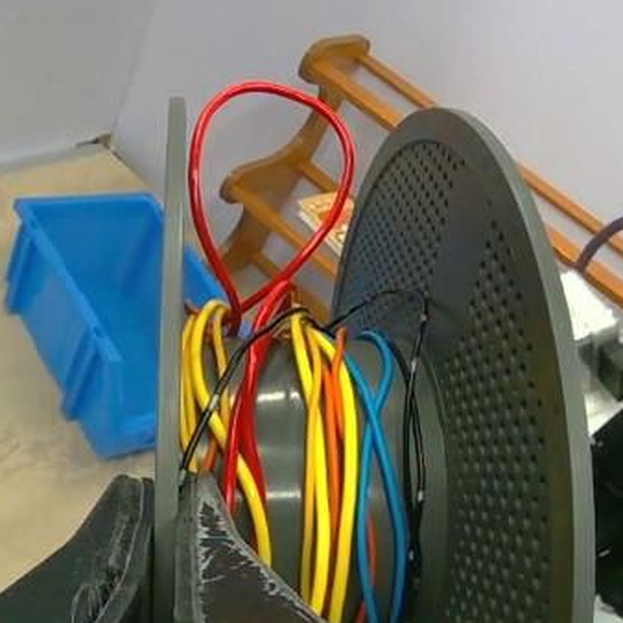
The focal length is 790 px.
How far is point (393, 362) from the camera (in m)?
0.181
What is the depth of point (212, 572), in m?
0.095
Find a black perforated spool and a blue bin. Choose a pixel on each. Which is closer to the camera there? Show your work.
Black perforated spool: at (445, 240), depth: about 17.3 cm
Blue bin: at (104, 268), depth: about 83.6 cm
Compare the depths: 17.3 < 83.6
Answer: black perforated spool
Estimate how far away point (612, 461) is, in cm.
38.5
